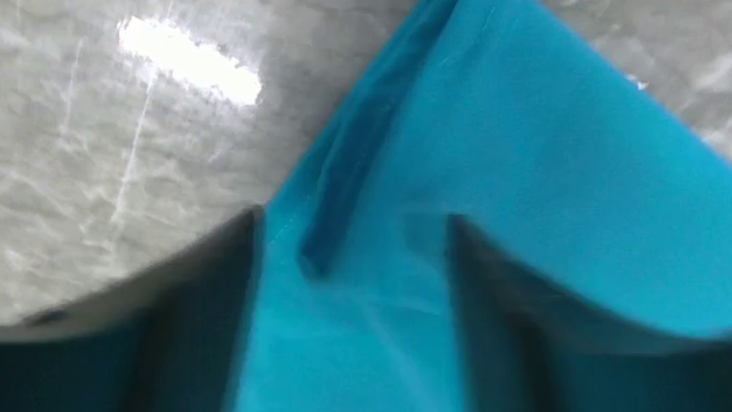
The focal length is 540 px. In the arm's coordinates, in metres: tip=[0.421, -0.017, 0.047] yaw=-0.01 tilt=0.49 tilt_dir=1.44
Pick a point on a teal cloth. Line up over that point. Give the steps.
Teal cloth: pixel (487, 118)
Going straight down, the gripper lands at: (351, 177)
Offset right in the image: about 0.044 m
Offset up in the image: about 0.021 m
Image right, in the arm's axes = (cos(yaw), sin(yaw)) = (cos(-0.01), sin(-0.01)) = (1.000, -0.010)
Image up, in the arm's axes = (-sin(yaw), cos(yaw)) = (0.010, 1.000)
Move = offset right * image right + offset up * image up = 0.044 * (1.000, -0.010) + 0.021 * (0.010, 1.000) = (0.044, 0.021) m
New position = tip + move = (0.421, -0.017) + (0.044, 0.021) = (0.465, 0.004) m
Distance to move = sqrt(0.044^2 + 0.021^2) = 0.049 m
Lined up before the move (within 0.02 m)? 0.049 >= 0.02, so no
